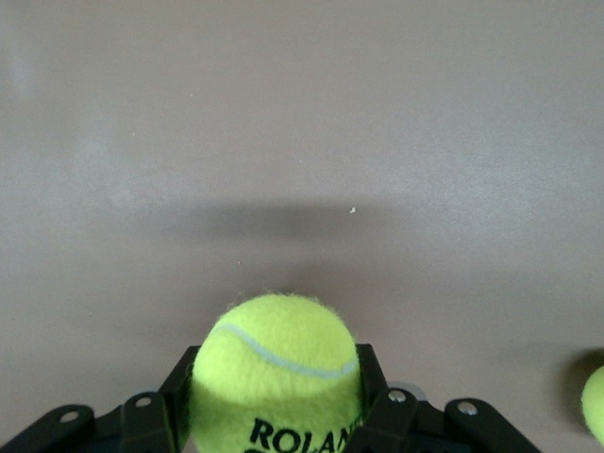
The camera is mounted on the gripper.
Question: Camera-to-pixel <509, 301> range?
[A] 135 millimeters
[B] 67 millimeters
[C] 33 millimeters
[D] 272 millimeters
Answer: D

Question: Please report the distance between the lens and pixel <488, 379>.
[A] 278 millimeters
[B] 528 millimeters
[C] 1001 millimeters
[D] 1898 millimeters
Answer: A

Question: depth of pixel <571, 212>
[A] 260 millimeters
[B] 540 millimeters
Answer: A

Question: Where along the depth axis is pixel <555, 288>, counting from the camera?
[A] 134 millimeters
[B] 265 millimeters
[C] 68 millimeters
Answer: B

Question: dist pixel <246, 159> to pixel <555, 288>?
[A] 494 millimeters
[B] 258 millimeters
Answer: B

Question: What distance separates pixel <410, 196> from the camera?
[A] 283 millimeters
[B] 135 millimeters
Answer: A

